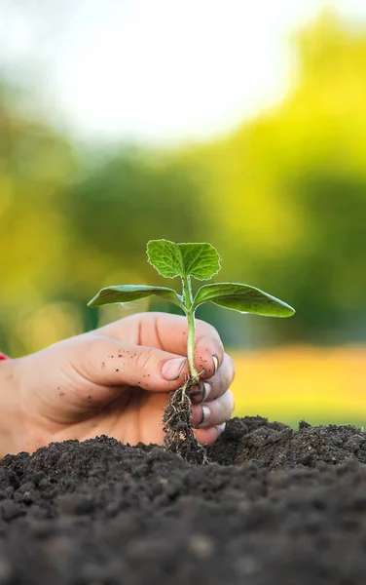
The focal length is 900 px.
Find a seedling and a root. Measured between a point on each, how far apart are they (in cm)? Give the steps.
Seedling: pixel (189, 304), depth ≈ 49.3 cm
Root: pixel (182, 426), depth ≈ 49.9 cm
Difference across the image ≈ 6.8 cm
Depth difference = 49.9 - 49.3 = 0.6 cm
Total distance = √(difference across the image² + depth difference²) = √(6.8² + 0.6²) = 6.8 cm
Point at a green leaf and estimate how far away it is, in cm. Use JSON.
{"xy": [242, 299], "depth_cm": 50.0}
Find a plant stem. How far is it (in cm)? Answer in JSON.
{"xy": [190, 327], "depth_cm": 49.7}
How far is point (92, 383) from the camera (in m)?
0.584
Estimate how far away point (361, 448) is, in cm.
49.7
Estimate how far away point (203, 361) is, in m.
0.542
